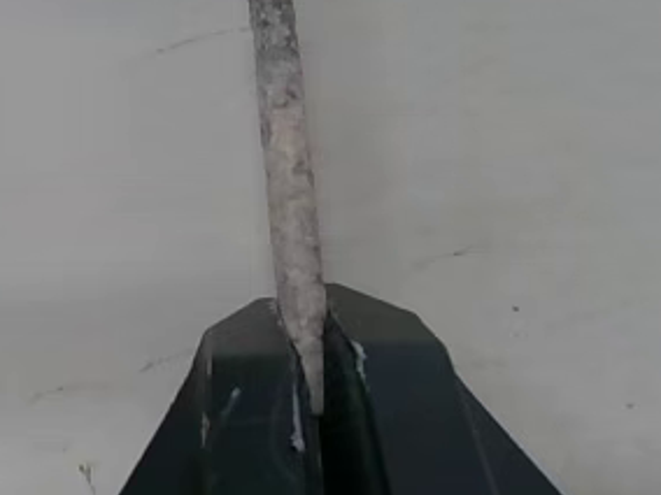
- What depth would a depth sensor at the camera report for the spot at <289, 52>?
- approximately 115 mm
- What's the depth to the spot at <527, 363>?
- approximately 105 mm
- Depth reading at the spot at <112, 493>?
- approximately 94 mm
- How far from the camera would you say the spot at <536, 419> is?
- approximately 103 mm
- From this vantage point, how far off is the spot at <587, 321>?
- approximately 107 mm
